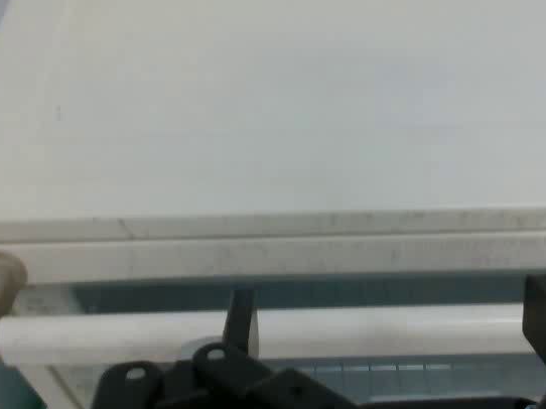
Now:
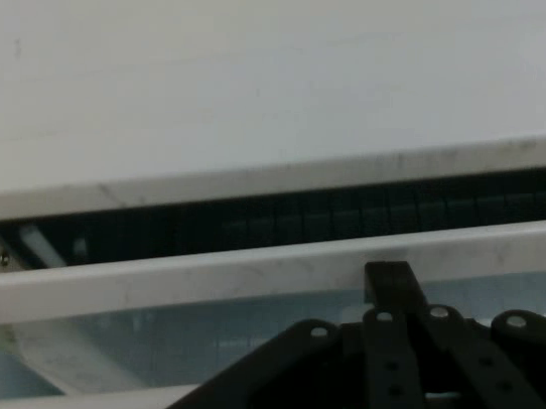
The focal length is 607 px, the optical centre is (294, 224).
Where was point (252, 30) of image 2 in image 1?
[239, 125]
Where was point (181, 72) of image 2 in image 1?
[186, 150]
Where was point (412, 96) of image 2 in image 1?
[348, 183]
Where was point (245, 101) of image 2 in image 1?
[230, 175]
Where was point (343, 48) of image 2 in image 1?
[302, 145]
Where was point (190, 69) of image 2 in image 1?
[193, 149]
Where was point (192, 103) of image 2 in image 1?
[193, 173]
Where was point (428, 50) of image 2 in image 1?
[362, 152]
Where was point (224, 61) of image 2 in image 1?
[217, 146]
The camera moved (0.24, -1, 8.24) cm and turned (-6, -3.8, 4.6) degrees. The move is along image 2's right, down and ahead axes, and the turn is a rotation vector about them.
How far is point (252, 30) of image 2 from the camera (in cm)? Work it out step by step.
Match in image 1: (239, 125)
Lens distortion: small
With the camera's turn undone = (239, 125) rotated by (6, 3.8, -4.6) degrees = (268, 62)
Disparity in y = 62 - 30 = 32 px
Pixels from centre = 62 - 224 = -162 px
Depth = (focal length * move down - pixels from centre * move ahead) / disparity = (607 * (-1) - (-162) * 8.24) / 32 = (-607 - (-1334.88)) / 32 = 727.88 / 32 = 22.7 cm
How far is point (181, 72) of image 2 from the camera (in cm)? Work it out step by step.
Match in image 1: (186, 150)
Lens distortion: small
With the camera's turn undone = (186, 150) rotated by (6, 3.8, -4.6) degrees = (217, 93)
Disparity in x = 217 - 181 = 36 px
Pixels from centre = 217 - 294 = -77 px
Depth = (focal length * move right - pixels from centre * move ahead) / disparity = (607 * 0.24 - (-77) * 8.24) / 36 = (145.68 - (-634.48)) / 36 = 780.16 / 36 = 21.7 cm
